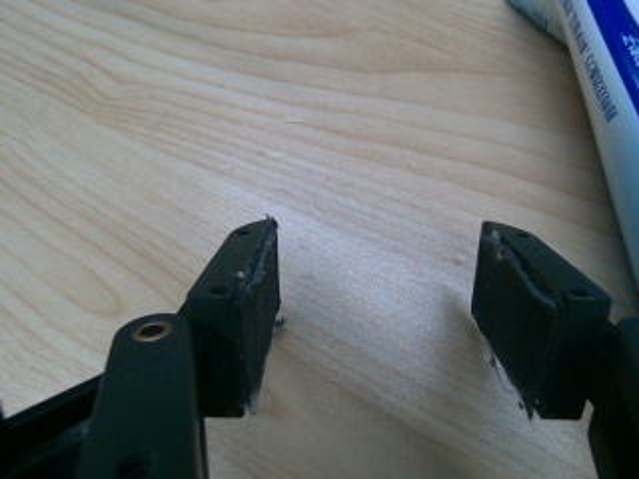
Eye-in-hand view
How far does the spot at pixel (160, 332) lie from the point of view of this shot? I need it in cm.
6.7 cm

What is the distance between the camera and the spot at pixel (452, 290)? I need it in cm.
11.4 cm

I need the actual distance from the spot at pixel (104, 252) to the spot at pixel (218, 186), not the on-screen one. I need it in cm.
3.7 cm

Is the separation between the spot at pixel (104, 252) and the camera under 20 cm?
yes

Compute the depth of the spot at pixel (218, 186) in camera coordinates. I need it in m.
0.134 m

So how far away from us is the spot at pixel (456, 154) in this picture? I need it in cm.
13.5 cm

